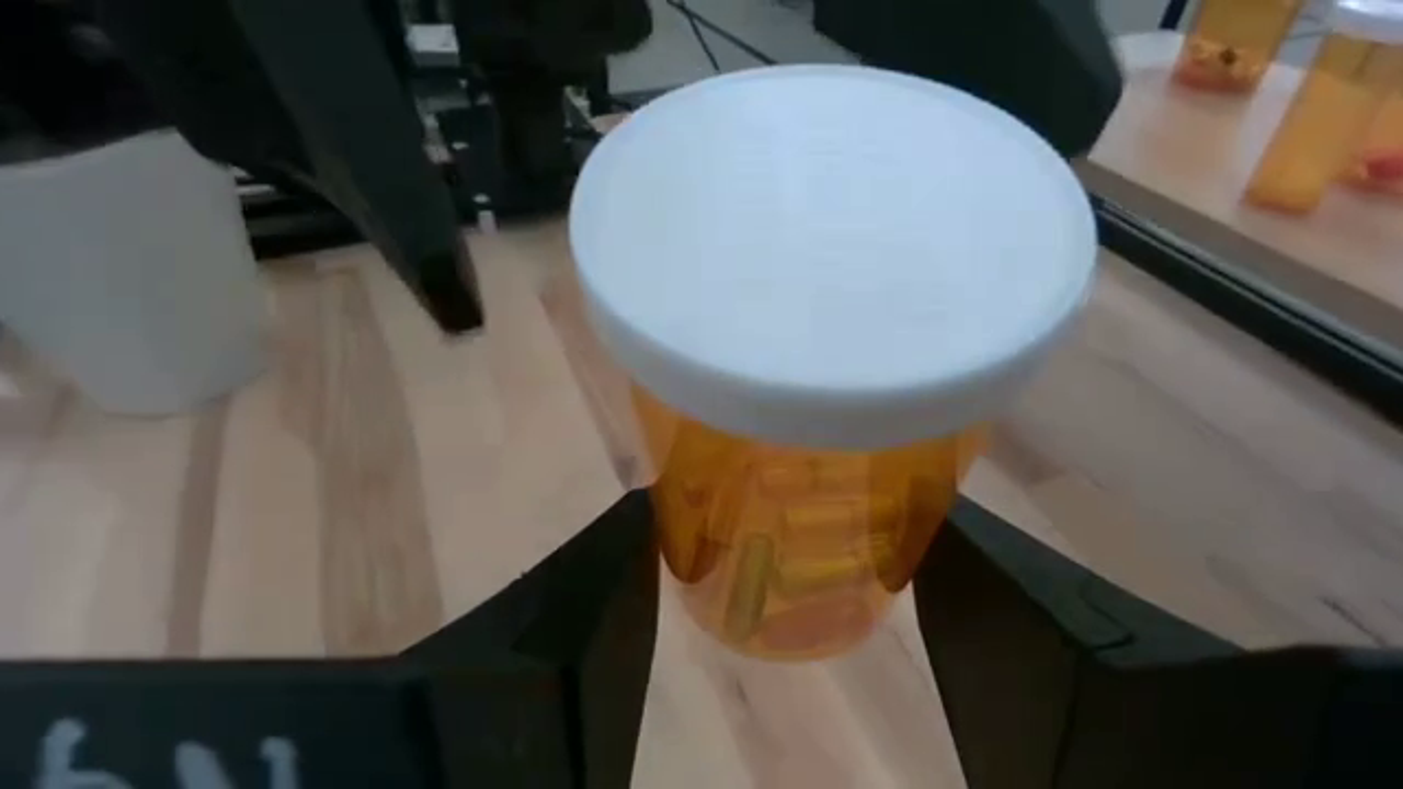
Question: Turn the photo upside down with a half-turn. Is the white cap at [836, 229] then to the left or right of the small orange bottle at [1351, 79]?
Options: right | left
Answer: right

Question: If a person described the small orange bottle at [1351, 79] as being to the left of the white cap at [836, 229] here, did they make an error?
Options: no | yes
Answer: yes

